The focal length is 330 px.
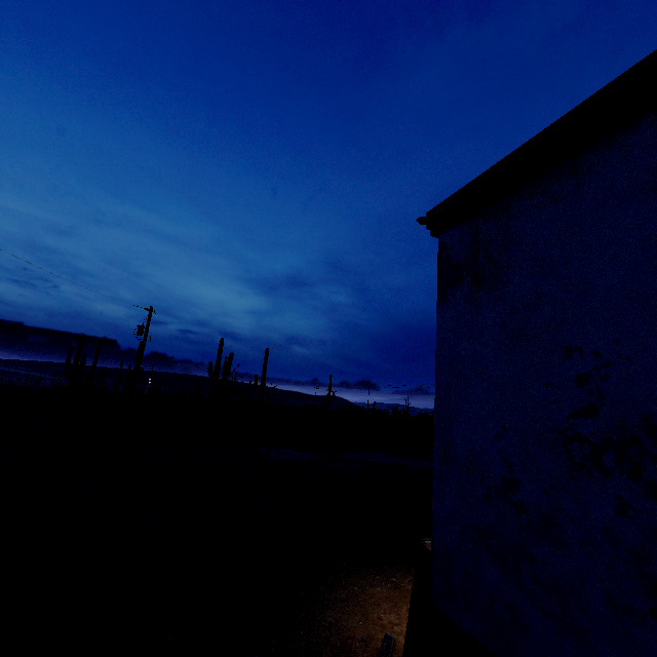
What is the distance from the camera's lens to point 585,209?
2006mm

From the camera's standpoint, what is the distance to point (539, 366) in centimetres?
211

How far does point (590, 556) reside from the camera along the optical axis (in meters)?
1.70

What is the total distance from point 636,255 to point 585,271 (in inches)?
9.7

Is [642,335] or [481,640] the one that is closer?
[642,335]

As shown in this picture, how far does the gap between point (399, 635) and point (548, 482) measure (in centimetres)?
285

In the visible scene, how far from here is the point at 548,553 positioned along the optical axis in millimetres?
1883

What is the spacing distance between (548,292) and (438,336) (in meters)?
1.02

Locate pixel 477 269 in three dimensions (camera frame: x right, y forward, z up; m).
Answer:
(1.24, 2.72, 0.49)

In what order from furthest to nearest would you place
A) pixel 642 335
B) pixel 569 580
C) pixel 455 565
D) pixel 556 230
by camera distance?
pixel 455 565, pixel 556 230, pixel 569 580, pixel 642 335

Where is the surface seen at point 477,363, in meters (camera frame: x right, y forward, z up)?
(1.16, 2.56, -0.28)

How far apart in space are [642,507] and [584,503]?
26 cm

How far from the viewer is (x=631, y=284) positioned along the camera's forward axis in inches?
68.1

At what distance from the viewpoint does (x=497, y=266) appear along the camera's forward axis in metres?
2.54

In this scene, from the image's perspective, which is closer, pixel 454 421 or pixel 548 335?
pixel 548 335

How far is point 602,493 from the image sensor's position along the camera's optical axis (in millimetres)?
1700

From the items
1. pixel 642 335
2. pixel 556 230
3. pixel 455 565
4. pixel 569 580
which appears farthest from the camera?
pixel 455 565

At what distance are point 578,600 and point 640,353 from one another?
4.33ft

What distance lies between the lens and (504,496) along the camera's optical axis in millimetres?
2184

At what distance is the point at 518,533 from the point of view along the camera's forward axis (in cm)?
206

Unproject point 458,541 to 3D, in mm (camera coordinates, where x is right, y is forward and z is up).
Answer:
(972, 2459, -1594)

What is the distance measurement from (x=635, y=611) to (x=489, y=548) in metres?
0.81

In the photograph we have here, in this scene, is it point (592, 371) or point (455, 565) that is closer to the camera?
point (592, 371)
